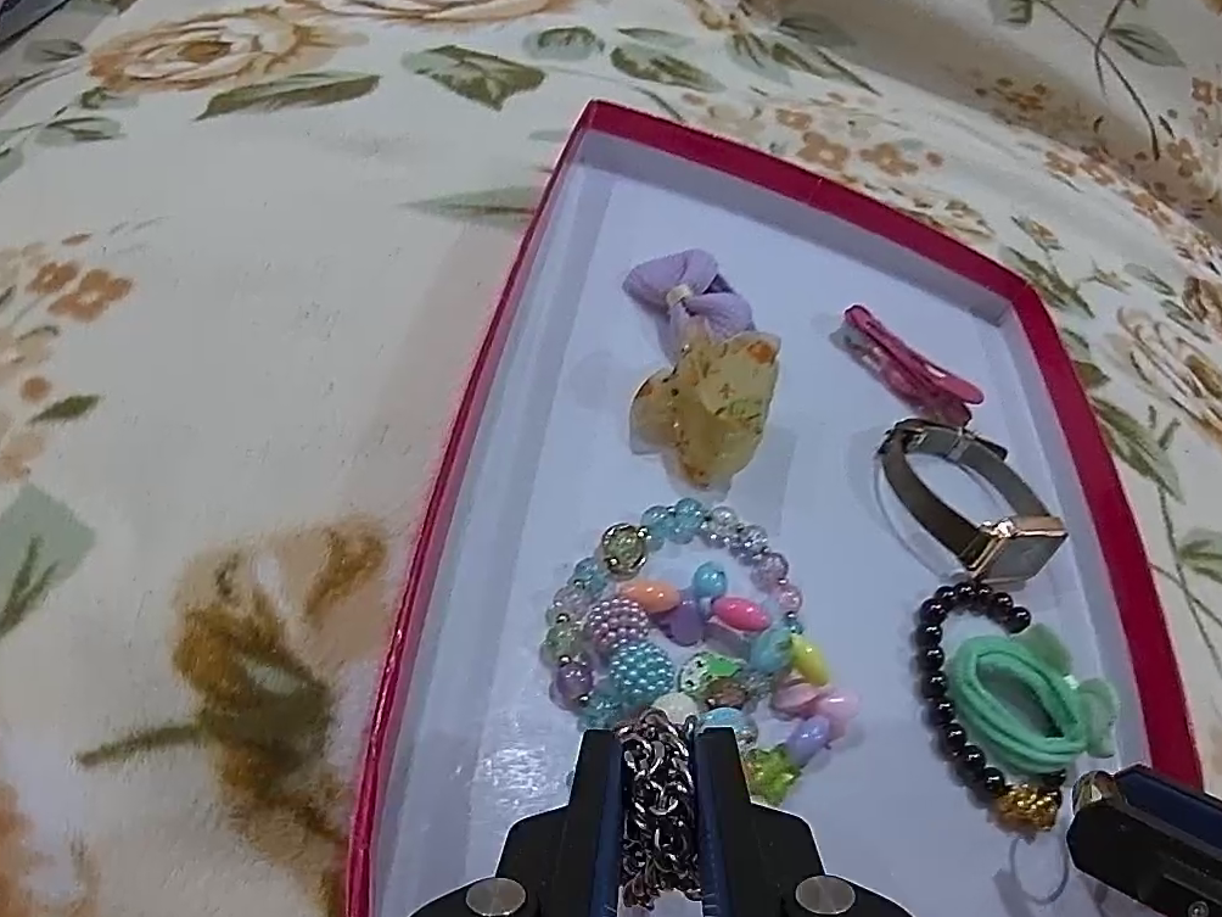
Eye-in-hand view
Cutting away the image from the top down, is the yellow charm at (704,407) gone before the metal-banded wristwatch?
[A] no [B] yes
[B] yes

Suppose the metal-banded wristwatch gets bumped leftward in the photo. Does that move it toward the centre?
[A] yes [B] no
[A] yes

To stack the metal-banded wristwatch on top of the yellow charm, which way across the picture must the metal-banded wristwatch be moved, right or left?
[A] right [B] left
[B] left

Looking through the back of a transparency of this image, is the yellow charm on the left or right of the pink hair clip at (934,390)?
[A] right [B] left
[A] right

